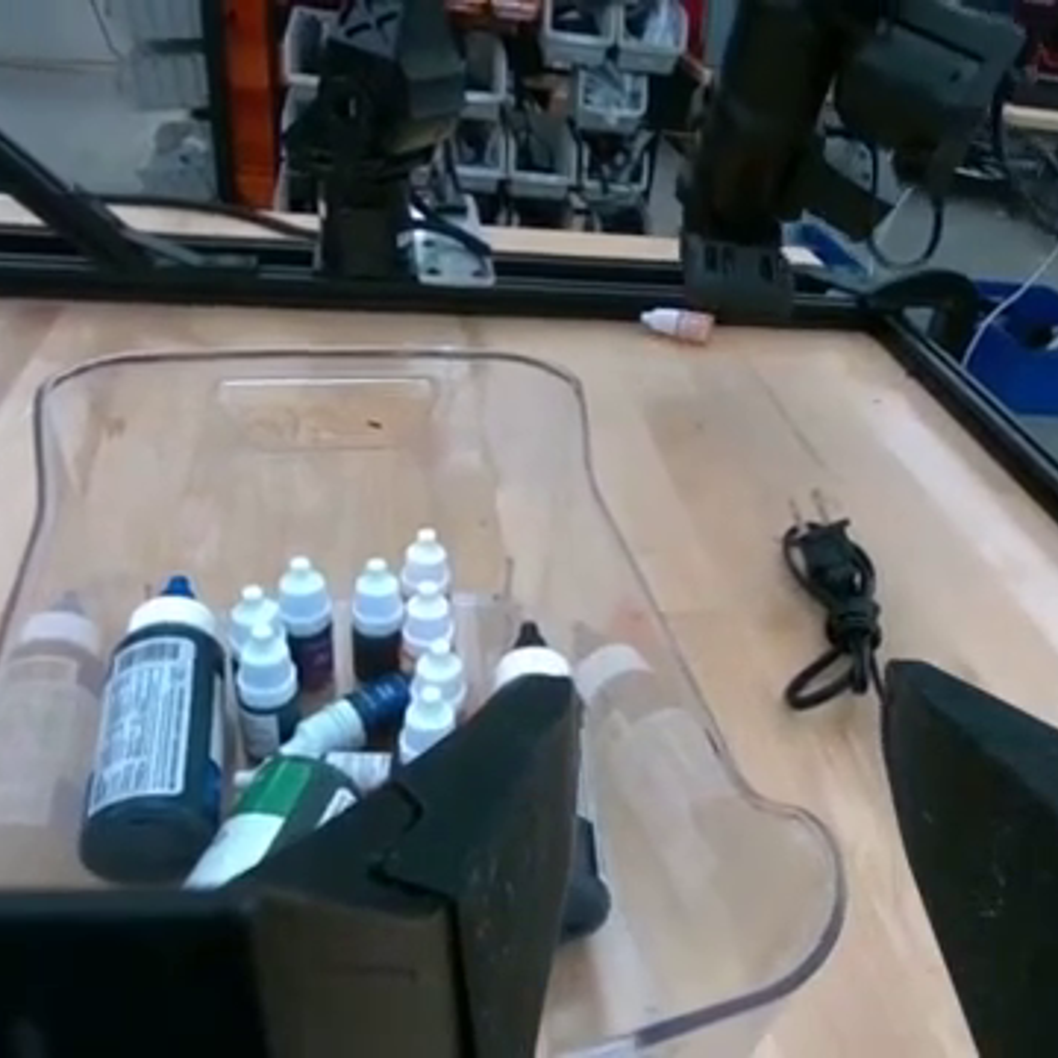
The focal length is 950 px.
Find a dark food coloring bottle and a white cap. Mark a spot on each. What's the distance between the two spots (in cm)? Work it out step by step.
Dark food coloring bottle: at (151, 812), depth ≈ 25.1 cm
White cap: at (380, 589), depth ≈ 31.8 cm
Difference in the image plane ≈ 7.0 cm
Depth difference = 31.8 - 25.1 = 6.7 cm
Straight-line distance = √(difference in the image plane² + depth difference²) = √(7.0² + 6.7²) = 9.7 cm
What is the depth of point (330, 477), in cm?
44.5
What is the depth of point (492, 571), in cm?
40.4
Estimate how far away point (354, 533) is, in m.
0.41
